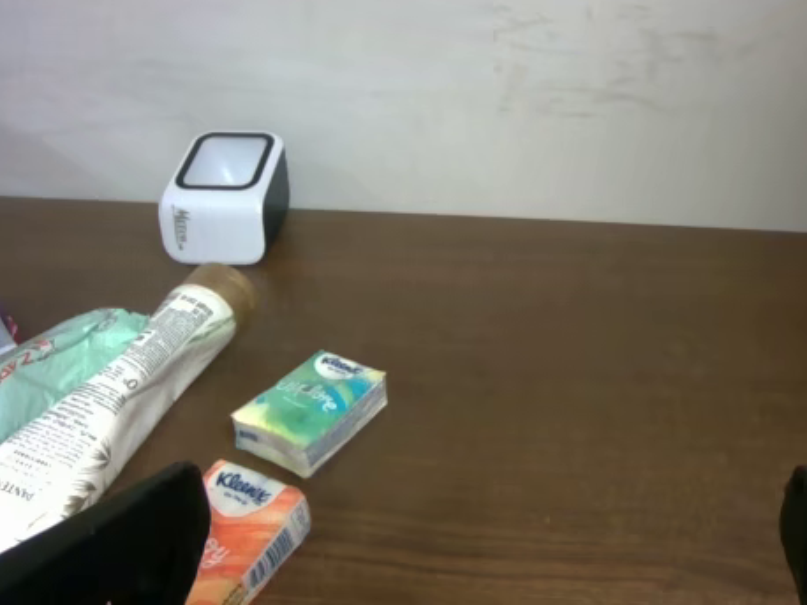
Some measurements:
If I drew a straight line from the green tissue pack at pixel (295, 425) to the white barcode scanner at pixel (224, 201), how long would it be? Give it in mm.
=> 266mm
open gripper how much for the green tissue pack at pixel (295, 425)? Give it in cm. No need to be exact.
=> 5cm
